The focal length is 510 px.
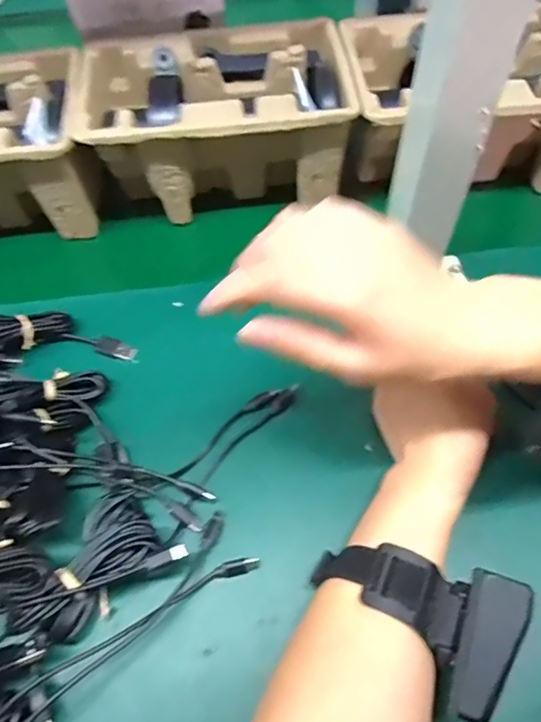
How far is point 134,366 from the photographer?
412 mm

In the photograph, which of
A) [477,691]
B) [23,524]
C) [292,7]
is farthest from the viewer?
[292,7]

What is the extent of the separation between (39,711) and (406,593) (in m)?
0.210

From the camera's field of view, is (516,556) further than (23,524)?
Yes

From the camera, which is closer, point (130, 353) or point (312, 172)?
point (130, 353)

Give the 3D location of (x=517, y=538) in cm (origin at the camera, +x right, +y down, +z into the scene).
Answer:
(19.6, 14.1, 40.6)

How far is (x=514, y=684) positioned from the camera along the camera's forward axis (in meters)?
0.387

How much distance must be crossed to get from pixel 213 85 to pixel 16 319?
272mm

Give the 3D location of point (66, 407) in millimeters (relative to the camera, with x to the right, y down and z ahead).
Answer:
(-146, 33, 366)

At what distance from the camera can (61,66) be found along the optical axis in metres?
0.456

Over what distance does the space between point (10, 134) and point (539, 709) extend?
59.5 centimetres

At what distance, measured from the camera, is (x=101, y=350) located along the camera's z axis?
0.413m

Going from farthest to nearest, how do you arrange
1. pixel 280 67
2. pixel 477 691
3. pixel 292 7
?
pixel 292 7 > pixel 280 67 > pixel 477 691

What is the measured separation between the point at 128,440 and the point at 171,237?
0.882 feet

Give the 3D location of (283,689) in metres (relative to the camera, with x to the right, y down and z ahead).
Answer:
(0.007, 0.170, 0.263)

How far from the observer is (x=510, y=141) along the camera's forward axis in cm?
47.3

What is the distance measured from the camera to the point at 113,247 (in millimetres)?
568

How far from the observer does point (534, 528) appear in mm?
401

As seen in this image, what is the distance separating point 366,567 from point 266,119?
333mm

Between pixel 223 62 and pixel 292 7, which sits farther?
pixel 292 7

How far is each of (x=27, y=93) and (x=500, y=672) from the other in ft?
1.789

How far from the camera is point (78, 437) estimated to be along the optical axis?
37.9 centimetres

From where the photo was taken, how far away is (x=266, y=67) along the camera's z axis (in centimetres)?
46.3
